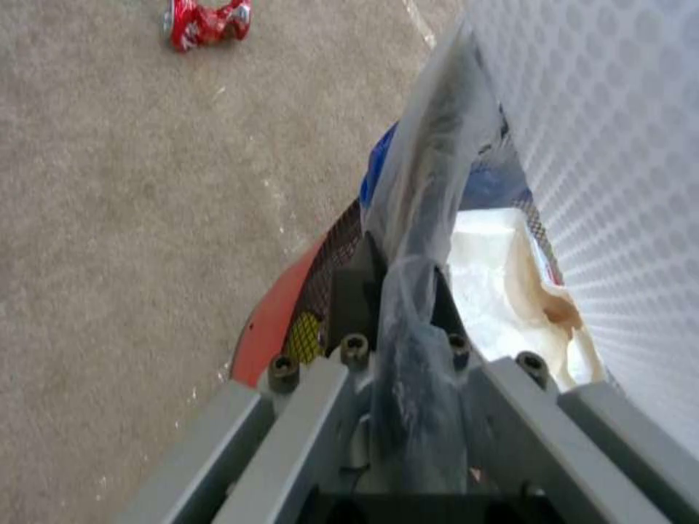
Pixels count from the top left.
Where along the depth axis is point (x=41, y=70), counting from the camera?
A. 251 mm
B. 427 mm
B
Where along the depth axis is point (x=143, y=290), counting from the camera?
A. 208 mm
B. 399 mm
B
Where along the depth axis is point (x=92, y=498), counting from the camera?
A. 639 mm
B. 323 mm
B
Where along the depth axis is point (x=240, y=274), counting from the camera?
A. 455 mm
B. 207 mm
A
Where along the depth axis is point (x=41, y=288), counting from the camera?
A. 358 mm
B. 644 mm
A
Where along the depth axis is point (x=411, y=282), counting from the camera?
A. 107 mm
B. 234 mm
A
